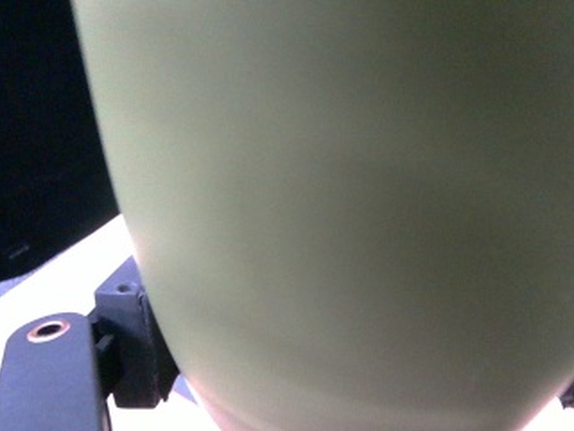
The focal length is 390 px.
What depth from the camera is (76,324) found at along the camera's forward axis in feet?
0.23

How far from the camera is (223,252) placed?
50 millimetres

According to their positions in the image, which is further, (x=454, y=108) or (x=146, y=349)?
(x=146, y=349)

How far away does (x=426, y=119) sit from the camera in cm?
3.6

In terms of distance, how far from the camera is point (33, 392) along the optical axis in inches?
2.25

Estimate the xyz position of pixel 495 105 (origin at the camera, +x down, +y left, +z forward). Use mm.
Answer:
(-10, -19, 34)

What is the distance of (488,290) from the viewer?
0.148 ft

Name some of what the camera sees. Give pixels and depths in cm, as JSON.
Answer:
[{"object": "pale green bottle", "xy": [384, 207], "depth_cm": 4.1}]

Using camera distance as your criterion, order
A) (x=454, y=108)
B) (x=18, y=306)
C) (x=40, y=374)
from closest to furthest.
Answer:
(x=454, y=108)
(x=40, y=374)
(x=18, y=306)

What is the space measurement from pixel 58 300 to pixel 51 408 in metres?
0.43

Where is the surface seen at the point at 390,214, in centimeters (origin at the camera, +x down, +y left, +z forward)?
(0.0, -1.1, 4.1)

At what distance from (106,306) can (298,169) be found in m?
0.05

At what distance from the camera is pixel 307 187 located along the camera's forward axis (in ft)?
0.14

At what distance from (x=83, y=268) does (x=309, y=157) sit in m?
0.49

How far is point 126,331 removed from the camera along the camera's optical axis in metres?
0.07

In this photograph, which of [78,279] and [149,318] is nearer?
[149,318]

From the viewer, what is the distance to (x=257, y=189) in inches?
1.72

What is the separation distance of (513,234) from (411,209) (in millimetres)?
12
